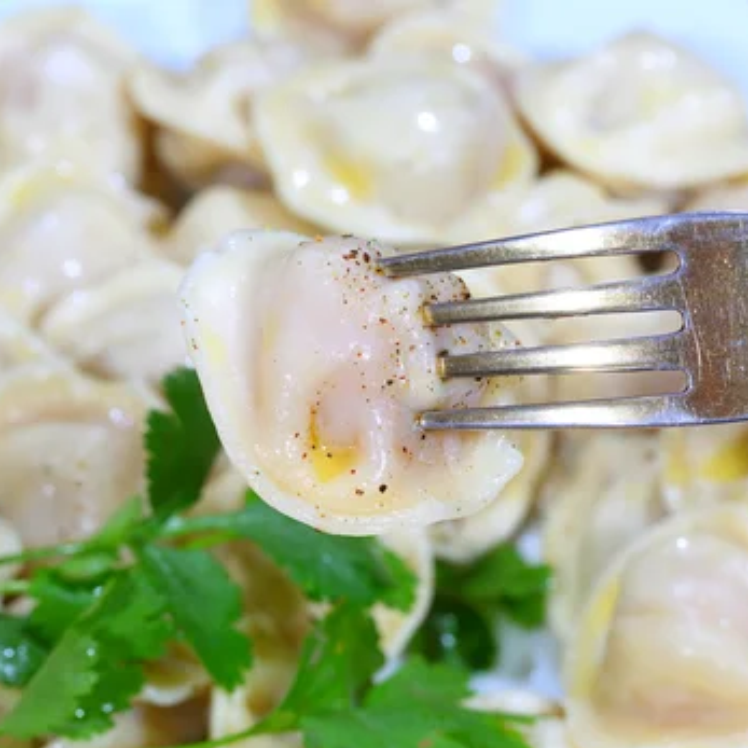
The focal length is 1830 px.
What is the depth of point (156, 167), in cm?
30.9
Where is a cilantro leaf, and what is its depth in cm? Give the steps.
Position in the image: (414, 738)
Endpoints: (302, 738), (522, 738)
Size in pixels = 522 - 302 = 220 px
True size ~ 2.7 cm
Distance from the camera = focal length * true size / size in pixels = 1830 * 2.7 / 220 = 22.5 cm
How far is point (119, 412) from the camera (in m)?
0.25
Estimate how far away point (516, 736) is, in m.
0.23
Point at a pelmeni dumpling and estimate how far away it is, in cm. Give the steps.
Position in the image: (339, 382)
Endpoints: (205, 253), (473, 511)
Size in pixels = sqrt((473 - 205)**2 + (511 - 253)**2) = 372 px
True size ~ 4.1 cm
Distance from the camera = focal length * true size / size in pixels = 1830 * 4.1 / 372 = 20.2 cm
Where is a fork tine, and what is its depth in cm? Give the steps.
Position in the image: (539, 246)
Endpoints: (380, 266), (669, 231)
Size in pixels = sqrt((669 - 380)**2 + (266 - 231)**2) = 291 px
True size ~ 3.1 cm
Distance from the camera = focal length * true size / size in pixels = 1830 * 3.1 / 291 = 19.5 cm
